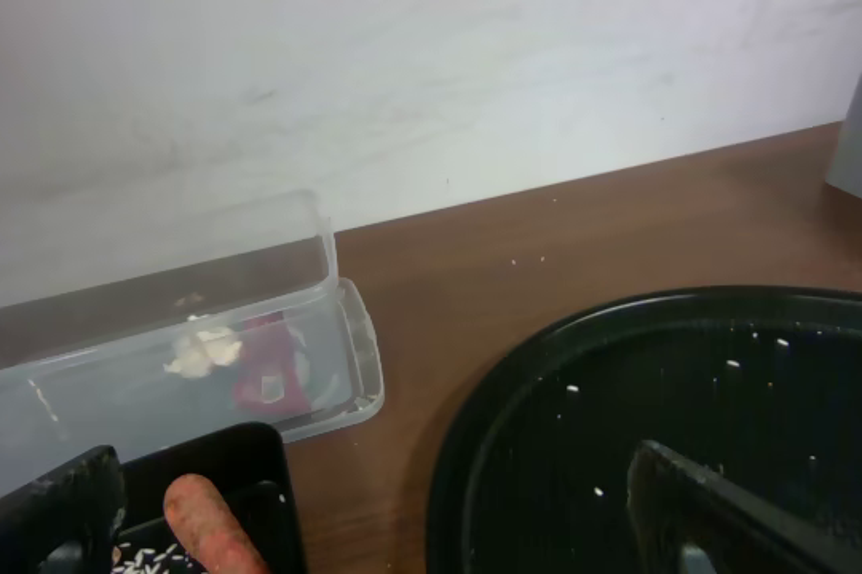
Straight-line range from the fingertips to the carrot: 8.1 inches.
